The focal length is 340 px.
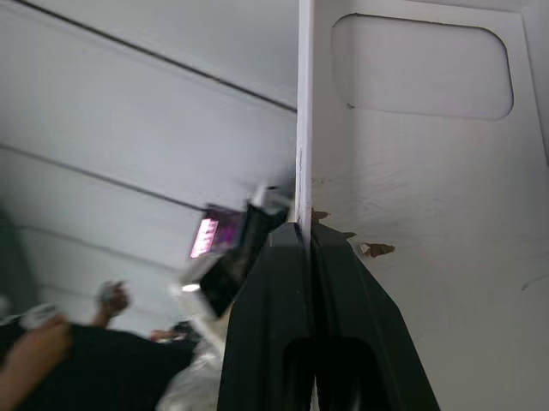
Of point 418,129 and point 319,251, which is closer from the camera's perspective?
point 319,251

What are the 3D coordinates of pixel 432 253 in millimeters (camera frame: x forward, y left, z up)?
(123, -60, -18)

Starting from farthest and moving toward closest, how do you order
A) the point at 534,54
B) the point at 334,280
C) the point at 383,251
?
the point at 534,54, the point at 383,251, the point at 334,280

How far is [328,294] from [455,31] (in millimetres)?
166

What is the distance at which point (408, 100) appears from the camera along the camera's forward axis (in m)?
0.145

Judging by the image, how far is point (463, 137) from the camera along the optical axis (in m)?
0.145

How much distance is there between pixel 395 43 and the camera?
0.519ft

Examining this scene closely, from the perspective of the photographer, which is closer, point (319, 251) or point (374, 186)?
point (319, 251)

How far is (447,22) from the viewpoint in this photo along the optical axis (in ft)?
0.551

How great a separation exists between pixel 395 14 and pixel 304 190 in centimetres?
12.6

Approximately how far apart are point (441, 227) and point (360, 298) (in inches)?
3.05

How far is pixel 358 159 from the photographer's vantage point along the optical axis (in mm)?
133

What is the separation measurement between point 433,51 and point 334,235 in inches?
5.02

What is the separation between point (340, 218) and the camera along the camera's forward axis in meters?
0.125

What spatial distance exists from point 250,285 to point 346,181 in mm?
73

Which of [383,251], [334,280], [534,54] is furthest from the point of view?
[534,54]

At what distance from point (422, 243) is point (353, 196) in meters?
0.030

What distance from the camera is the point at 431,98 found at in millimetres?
148

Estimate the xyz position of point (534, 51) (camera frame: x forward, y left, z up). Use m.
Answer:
(0.170, -0.135, 0.078)

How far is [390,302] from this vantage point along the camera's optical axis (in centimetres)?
6.7

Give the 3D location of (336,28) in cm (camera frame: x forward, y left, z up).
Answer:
(15.5, -3.1, 8.2)

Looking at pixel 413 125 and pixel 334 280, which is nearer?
pixel 334 280

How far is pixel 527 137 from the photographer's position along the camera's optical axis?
0.521 ft
